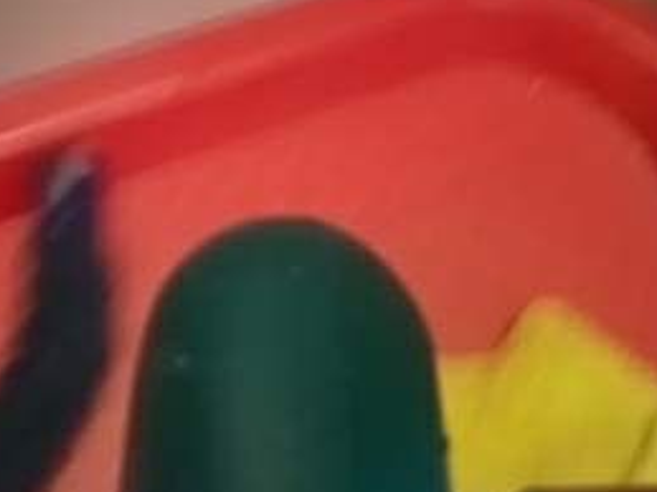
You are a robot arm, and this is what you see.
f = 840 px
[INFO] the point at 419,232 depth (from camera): 18.2 cm
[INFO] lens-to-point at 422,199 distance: 18.5 cm
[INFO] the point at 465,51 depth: 19.2 cm
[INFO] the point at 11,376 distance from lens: 14.9 cm
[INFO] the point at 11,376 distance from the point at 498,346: 9.8 cm
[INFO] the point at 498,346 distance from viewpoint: 17.7 cm
